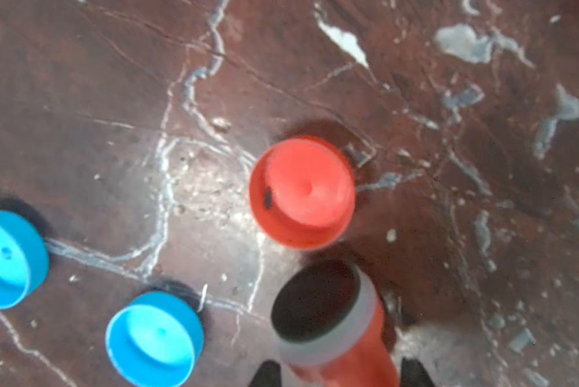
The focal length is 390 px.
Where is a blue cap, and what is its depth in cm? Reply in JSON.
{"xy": [156, 333], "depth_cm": 11.8}
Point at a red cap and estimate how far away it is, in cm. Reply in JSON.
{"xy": [303, 183], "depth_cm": 9.9}
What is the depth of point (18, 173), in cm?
11.3
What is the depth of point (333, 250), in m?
0.106
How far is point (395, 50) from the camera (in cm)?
9.2
